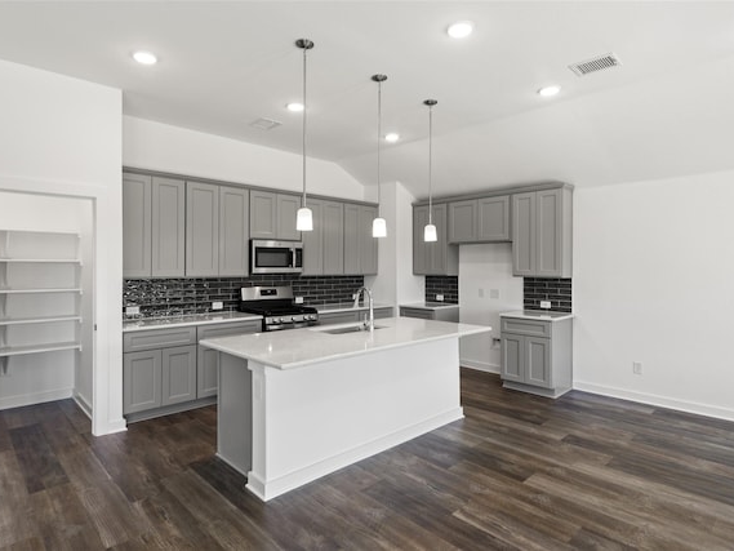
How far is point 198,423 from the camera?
4.14 meters

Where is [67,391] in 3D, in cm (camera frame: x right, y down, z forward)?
(-320, 124, 475)

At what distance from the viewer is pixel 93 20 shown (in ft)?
9.08

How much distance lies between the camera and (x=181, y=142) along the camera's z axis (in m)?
4.95

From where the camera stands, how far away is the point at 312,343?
3.11m

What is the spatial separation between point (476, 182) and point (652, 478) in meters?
3.77

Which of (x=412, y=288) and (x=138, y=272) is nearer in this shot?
(x=138, y=272)

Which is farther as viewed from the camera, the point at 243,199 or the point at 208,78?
the point at 243,199

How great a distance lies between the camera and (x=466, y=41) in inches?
121

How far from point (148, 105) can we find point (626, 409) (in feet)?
18.3

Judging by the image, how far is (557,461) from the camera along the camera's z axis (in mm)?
3429

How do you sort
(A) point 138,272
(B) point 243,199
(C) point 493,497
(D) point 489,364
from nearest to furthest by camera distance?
(C) point 493,497
(A) point 138,272
(B) point 243,199
(D) point 489,364

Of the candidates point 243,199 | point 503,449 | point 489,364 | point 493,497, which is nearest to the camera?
point 493,497

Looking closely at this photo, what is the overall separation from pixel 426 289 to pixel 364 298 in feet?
3.26

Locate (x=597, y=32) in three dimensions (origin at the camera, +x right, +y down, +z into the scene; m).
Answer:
(1.48, -1.56, 2.95)

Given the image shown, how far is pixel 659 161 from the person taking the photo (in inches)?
177

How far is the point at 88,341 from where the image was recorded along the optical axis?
13.8 feet

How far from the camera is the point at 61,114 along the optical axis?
11.7 feet

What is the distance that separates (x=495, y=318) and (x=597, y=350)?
1310 millimetres

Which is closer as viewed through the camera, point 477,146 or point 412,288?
point 477,146

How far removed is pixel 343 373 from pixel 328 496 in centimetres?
83

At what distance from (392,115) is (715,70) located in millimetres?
2578

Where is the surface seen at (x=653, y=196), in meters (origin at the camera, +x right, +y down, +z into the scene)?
(2.96, -0.81, 4.76)
